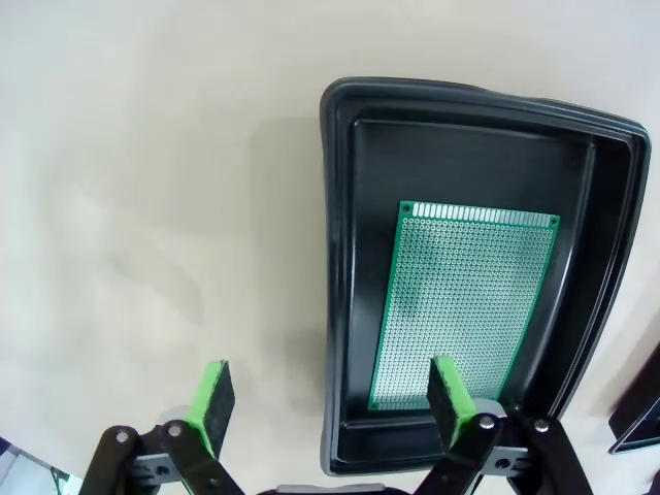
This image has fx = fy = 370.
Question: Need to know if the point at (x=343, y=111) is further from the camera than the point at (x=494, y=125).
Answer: nope

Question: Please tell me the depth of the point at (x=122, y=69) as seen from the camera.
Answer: About 123 mm from the camera.

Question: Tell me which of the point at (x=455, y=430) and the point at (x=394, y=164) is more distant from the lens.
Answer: My answer is the point at (x=394, y=164).

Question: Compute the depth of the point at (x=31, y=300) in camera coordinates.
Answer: Maybe 168 mm.

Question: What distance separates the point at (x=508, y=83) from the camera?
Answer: Maybe 130 mm.

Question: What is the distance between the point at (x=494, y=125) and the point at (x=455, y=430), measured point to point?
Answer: Just about 113 mm.

